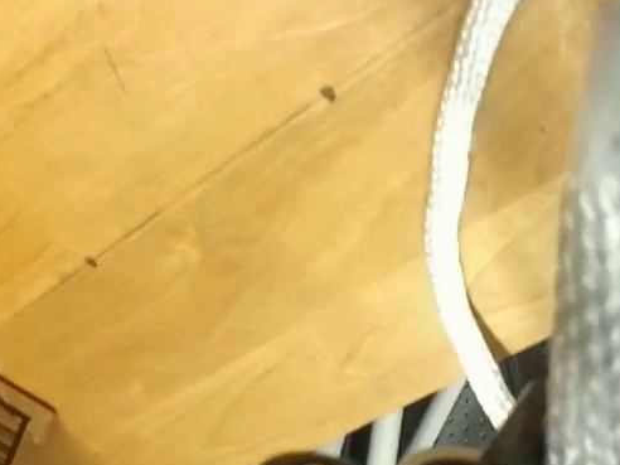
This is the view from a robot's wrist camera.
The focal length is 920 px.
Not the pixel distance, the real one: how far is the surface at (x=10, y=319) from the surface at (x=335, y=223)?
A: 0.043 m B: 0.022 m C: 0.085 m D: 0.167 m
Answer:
D: 0.167 m
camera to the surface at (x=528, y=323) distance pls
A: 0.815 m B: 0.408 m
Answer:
B: 0.408 m
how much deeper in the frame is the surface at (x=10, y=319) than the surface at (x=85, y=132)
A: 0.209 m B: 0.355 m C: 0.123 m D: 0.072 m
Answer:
D: 0.072 m
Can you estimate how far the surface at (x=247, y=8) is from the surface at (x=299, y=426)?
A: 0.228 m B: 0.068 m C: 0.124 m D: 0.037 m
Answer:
A: 0.228 m
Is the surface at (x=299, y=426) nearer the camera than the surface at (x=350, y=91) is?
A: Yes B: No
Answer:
B: No
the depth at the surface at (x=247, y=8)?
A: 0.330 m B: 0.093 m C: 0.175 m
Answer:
A: 0.330 m
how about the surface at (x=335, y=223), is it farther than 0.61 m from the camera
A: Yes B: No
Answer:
B: No
